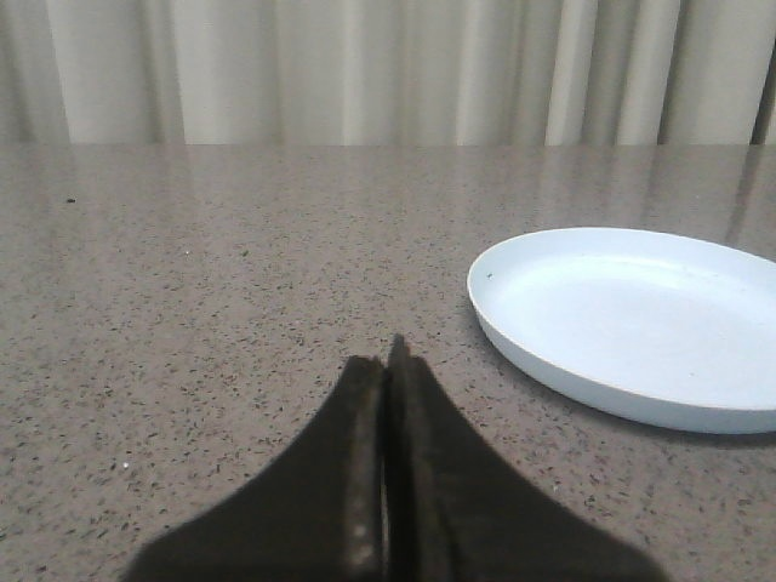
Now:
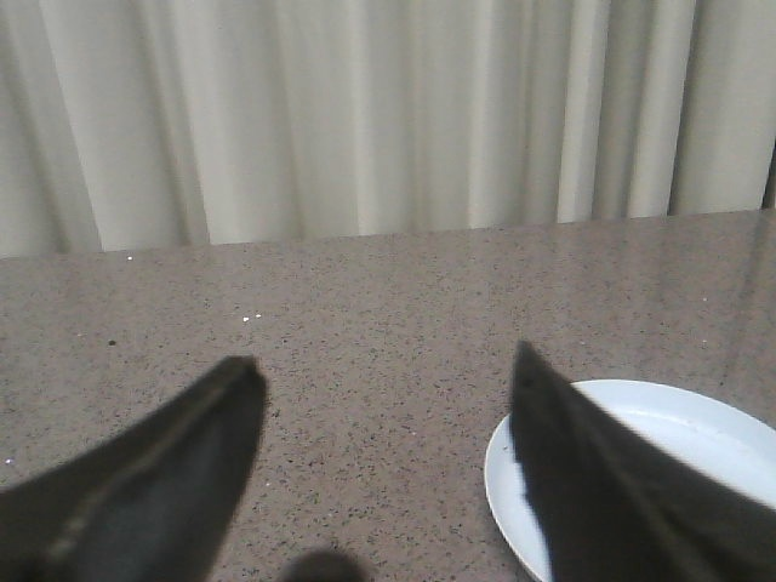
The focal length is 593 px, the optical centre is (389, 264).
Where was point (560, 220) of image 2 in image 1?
[549, 142]
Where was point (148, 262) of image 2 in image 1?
[118, 156]
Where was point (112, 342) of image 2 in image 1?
[71, 204]
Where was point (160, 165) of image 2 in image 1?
[137, 58]
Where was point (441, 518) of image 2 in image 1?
[418, 327]
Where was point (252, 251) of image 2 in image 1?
[229, 153]
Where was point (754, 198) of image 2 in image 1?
[744, 132]
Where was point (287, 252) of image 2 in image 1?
[266, 155]
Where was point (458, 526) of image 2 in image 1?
[437, 334]
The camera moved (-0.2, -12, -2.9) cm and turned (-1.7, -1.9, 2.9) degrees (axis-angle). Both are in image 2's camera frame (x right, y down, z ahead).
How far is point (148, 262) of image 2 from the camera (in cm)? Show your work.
Match in image 1: (118, 156)
Lens distortion: small
Corrected for the turn = (118, 156) rotated by (1.7, 1.9, -2.9) degrees = (135, 153)
Parallax in y = 153 − 262 = -109 px
Pixels from centre = 153 − 264 = -111 px
Depth = (focal length × move down − pixels from centre × move ahead) ÷ parallax = (593 × (-12) − (-111) × (-2.9)) ÷ (-109) = (-7116 − 321.9) ÷ (-109) = -7437.9 ÷ (-109) = 68.2 cm
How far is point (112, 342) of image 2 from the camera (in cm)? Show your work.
Match in image 1: (71, 204)
Lens distortion: small
Corrected for the turn = (71, 204) rotated by (1.7, 1.9, -2.9) degrees = (92, 203)
Parallax in y = 203 − 342 = -139 px
Pixels from centre = 203 − 264 = -61 px
Depth = (focal length × move down − pixels from centre × move ahead) ÷ parallax = (593 × (-12) − (-61) × (-2.9)) ÷ (-139) = (-7116 − 176.9) ÷ (-139) = -7292.9 ÷ (-139) = 52.5 cm
